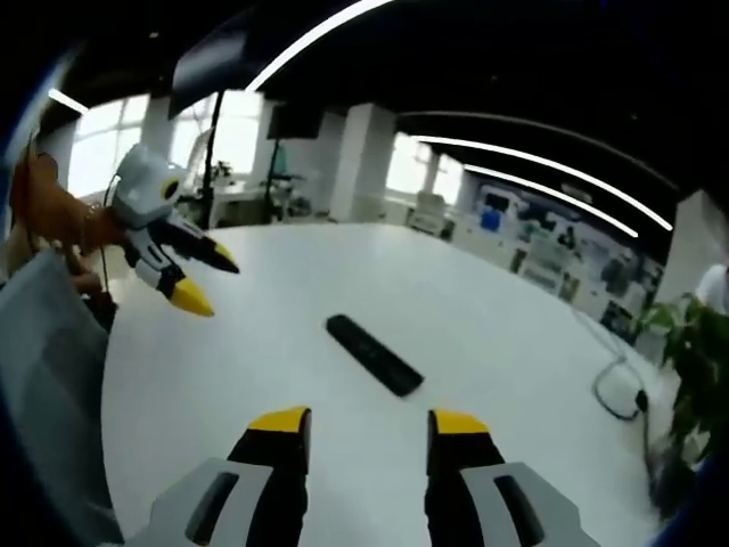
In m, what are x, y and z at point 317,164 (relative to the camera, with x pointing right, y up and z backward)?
(-0.910, 2.356, -3.933)

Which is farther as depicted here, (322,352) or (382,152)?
(382,152)

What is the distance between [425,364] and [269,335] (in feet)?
0.67

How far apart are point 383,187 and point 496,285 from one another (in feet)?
13.07

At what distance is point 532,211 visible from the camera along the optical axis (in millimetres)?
3746

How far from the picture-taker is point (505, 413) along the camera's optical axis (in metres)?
0.23

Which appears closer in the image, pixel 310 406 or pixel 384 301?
pixel 310 406

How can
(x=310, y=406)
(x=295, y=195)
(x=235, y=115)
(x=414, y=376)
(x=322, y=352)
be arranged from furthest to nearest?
(x=235, y=115)
(x=295, y=195)
(x=322, y=352)
(x=414, y=376)
(x=310, y=406)

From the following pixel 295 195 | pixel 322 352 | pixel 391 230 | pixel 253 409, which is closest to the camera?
pixel 253 409

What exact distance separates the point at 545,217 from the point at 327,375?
5077 millimetres

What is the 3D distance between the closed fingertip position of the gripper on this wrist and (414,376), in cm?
14.1

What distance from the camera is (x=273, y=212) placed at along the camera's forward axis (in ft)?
7.12

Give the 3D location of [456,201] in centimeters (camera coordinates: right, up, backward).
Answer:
(203.0, 206.6, -491.4)

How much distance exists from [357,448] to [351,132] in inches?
178.67

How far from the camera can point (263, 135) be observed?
3.11 metres

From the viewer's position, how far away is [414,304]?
17.39 inches

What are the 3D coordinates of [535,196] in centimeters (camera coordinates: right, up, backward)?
(342.3, 193.6, -370.0)

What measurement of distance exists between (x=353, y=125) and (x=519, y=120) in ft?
9.35

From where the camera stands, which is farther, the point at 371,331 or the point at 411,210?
the point at 411,210

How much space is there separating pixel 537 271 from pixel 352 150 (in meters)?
3.43

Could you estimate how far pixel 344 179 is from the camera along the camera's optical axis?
3913mm

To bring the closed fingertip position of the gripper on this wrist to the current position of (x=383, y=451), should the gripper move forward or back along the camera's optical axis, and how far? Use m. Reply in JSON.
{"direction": "forward", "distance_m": 0.051}

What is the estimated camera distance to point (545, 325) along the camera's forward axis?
48.2cm

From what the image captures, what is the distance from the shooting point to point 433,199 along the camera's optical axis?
2.92 metres

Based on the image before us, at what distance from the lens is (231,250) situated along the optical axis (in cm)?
51.2

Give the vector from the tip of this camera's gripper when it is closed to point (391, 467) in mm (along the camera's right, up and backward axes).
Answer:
(10, -94, -37)

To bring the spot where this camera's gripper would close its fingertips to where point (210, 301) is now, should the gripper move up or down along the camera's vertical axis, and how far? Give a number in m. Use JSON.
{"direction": "up", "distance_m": 0.041}
